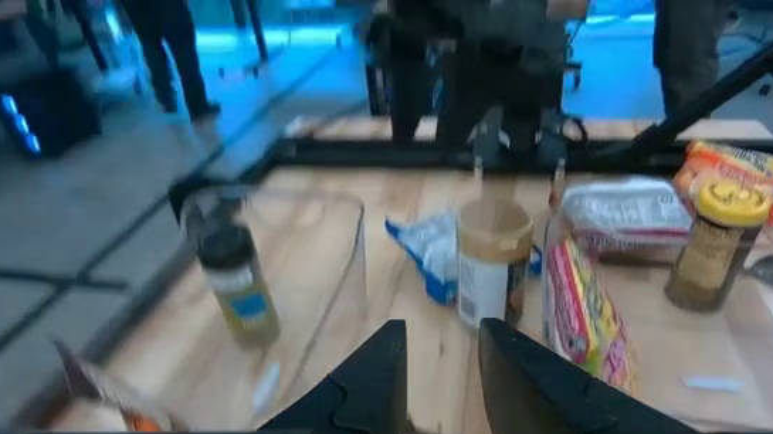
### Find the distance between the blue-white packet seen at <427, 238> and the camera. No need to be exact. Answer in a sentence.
In camera coordinates, the blue-white packet seen at <427, 238> has a depth of 46 cm.

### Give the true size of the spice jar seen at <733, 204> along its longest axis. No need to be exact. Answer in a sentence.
Judging from the image, the spice jar seen at <733, 204> is about 11 cm long.

